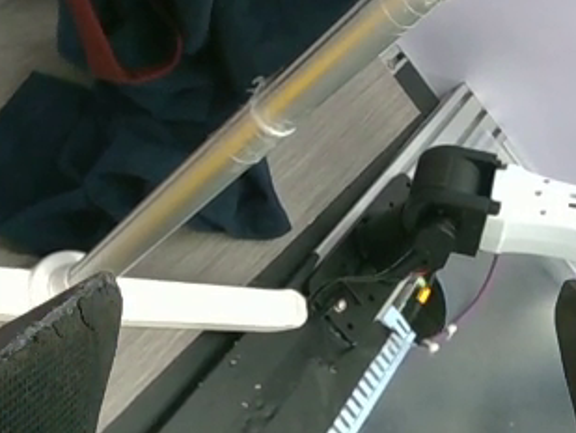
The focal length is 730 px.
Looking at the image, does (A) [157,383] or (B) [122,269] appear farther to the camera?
(A) [157,383]

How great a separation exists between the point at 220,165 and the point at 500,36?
602 millimetres

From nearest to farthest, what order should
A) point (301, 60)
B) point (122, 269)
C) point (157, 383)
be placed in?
1. point (301, 60)
2. point (122, 269)
3. point (157, 383)

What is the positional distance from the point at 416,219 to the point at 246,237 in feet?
0.456

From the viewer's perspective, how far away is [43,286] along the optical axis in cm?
47.6

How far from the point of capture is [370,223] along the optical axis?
0.667 m

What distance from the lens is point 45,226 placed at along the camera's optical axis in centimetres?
48.9

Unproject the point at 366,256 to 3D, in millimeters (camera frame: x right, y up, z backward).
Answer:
(71, -36, -660)

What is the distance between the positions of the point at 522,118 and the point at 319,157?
32.1 cm

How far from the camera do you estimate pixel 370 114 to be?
0.768 metres

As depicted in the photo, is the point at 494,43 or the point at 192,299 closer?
the point at 192,299

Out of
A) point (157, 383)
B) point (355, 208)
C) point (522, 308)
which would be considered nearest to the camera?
point (157, 383)

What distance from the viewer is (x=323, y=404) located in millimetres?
600

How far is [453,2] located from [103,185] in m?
0.535

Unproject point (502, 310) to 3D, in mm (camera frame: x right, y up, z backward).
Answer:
(234, -102, -782)

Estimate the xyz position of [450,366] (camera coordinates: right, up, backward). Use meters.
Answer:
(0.158, -0.145, -0.703)

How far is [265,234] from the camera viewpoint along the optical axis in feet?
2.002

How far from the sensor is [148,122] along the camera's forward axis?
0.511m

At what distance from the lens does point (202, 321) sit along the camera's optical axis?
1.782ft

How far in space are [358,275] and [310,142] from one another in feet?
0.450

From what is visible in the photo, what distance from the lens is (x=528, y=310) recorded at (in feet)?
2.658

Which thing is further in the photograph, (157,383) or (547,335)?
(547,335)
